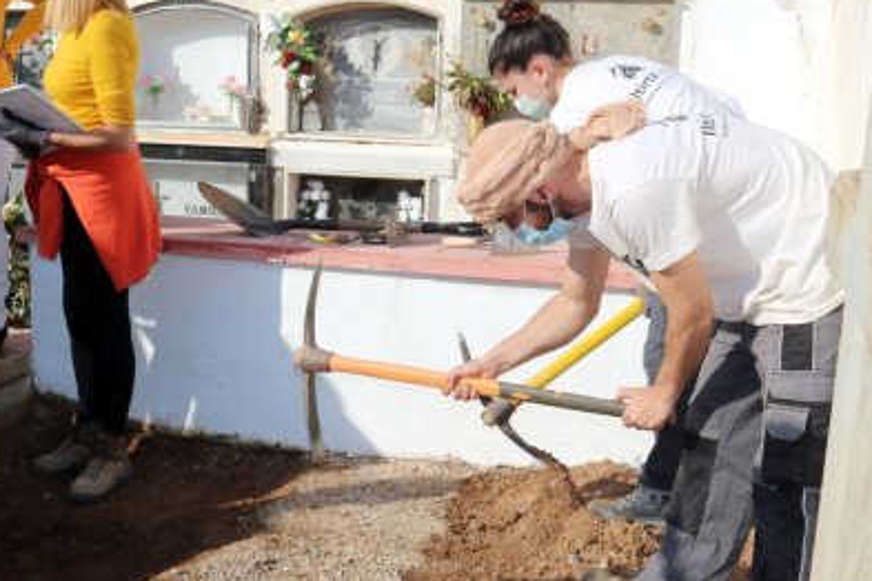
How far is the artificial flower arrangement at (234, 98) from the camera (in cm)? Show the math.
Edges: (226, 74), (243, 118)
Real span ~ 37.6 cm
Span in the image = sqrt((243 - 226)**2 + (118 - 74)**2) = 47 px
Focal length ~ 1230 px
Depth = focal length * real span / span in the image = 1230 * 37.6 / 47 = 984.0 cm
